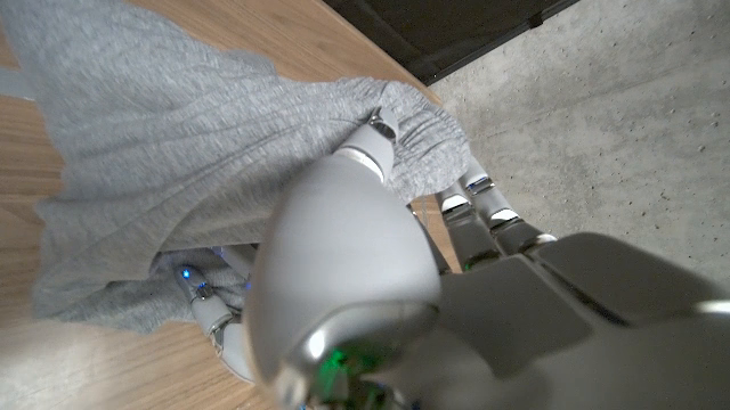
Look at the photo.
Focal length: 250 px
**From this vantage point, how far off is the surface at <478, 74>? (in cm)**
About 74.4 cm.

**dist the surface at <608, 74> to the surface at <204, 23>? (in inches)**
I get 31.4 in.

